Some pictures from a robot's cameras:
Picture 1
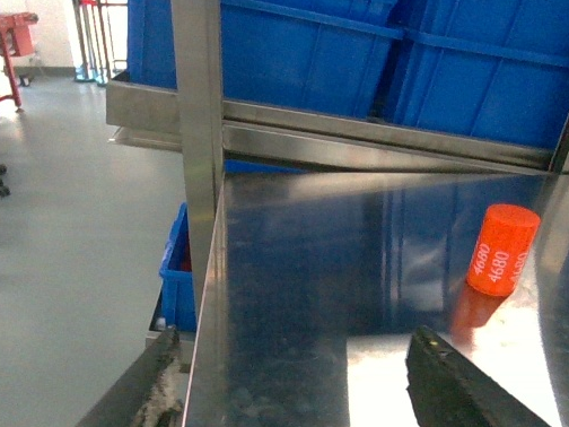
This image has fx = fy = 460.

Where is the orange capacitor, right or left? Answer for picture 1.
Right.
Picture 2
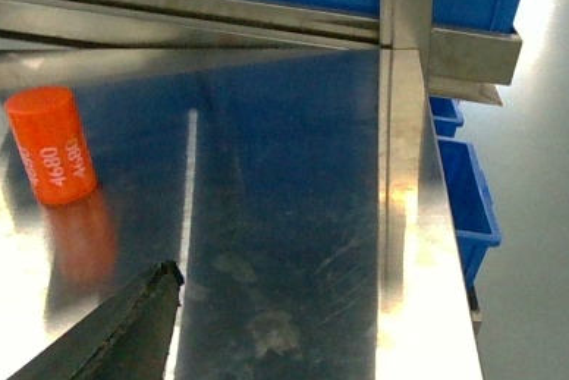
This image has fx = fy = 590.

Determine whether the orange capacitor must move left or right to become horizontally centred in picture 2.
Right.
